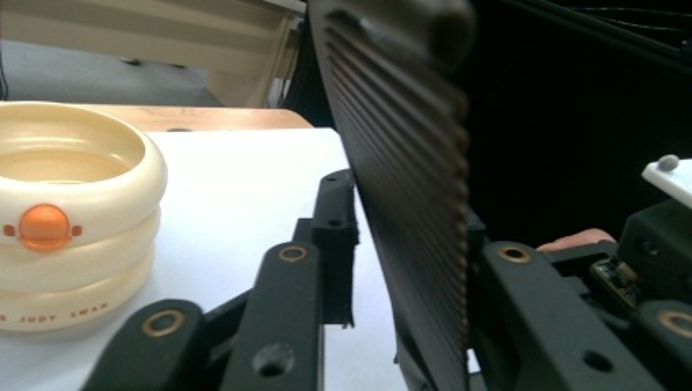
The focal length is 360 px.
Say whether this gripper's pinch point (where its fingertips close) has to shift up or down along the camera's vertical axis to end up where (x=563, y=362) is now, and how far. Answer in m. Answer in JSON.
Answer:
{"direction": "down", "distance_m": 0.016}

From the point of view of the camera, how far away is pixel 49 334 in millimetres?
201

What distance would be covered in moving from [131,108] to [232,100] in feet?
5.52

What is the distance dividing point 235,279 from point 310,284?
0.776ft

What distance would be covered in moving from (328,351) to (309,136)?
0.36m

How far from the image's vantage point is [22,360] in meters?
0.19

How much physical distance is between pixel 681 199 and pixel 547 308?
0.11m

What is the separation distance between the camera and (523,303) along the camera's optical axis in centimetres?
6.2

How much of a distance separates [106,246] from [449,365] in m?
0.19

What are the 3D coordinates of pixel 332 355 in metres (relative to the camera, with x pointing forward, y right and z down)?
(0.261, -0.010, 0.118)

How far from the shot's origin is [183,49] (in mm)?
1517

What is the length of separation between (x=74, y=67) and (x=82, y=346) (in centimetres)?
219.5

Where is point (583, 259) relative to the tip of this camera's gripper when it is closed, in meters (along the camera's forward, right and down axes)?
(0.051, 0.101, 0.023)

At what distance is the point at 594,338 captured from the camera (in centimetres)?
5.4

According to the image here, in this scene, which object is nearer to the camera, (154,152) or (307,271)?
(307,271)

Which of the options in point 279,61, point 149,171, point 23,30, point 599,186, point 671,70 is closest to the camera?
point 149,171

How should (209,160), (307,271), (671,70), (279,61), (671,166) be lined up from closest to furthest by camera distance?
(307,271) < (671,166) < (209,160) < (671,70) < (279,61)

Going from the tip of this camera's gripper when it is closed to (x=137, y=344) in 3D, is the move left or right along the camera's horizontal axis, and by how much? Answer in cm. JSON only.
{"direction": "left", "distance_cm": 4.2}

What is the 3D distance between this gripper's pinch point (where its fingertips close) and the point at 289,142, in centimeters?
41.5

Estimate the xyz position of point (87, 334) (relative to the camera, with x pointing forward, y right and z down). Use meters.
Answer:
(0.208, -0.153, 0.082)

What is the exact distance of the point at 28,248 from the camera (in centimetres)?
15.4

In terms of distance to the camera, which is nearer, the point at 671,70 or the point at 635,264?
the point at 635,264

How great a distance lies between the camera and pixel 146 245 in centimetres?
21.3

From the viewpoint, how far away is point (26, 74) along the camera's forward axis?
1.62 meters

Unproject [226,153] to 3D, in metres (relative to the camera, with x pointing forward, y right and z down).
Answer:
(0.424, -0.144, -0.050)

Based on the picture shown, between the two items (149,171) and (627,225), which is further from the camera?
(149,171)

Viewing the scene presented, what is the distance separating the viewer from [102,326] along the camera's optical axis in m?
0.21
